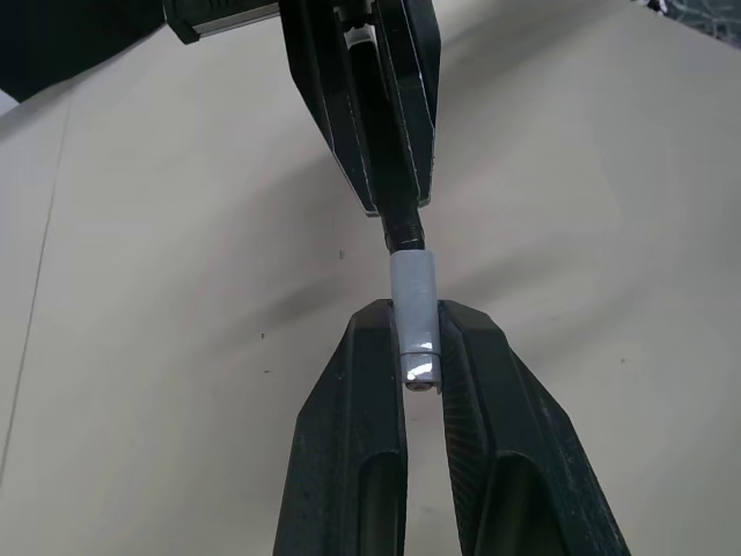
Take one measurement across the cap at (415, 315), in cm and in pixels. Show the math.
Actual size ≈ 2.9 cm
Edge pixels: (411, 249), (420, 389)
Size in pixels = √((420 - 411)² + (389 - 249)²) = 140 px
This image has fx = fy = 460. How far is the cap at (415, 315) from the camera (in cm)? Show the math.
Depth = focal length × actual size / size in pixels = 460 × 2.9 / 140 = 9.5 cm
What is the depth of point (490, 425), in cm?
6.2
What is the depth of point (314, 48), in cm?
10.8
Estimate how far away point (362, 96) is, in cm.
10.9
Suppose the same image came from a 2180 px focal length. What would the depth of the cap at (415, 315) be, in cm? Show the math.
Depth = focal length × actual size / size in pixels = 2180 × 2.9 / 140 = 45.2 cm
